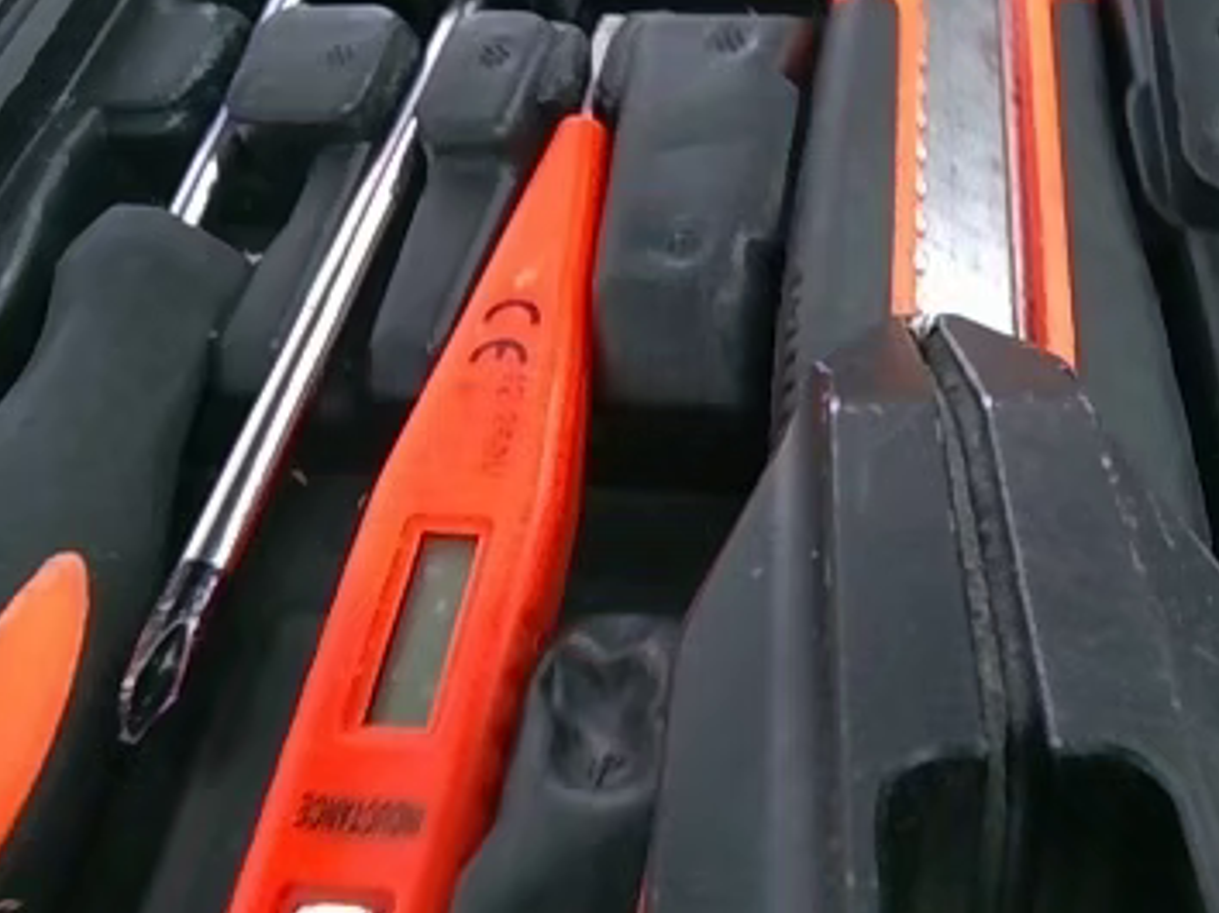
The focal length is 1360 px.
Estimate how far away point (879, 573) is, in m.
0.064
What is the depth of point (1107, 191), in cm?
13.3
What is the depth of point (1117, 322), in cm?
12.2
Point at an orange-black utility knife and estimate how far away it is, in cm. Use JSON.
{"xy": [959, 87], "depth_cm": 13.9}
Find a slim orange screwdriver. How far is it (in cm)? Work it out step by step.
Pixel: (418, 639)
Endpoints: (354, 557), (553, 625)
Size in pixels = √((553 − 354)² + (625 − 557)²) = 210 px
Actual size ≈ 1.8 cm
Distance from the camera = focal length × actual size ÷ size in pixels = 1360 × 1.8 ÷ 210 = 11.7 cm
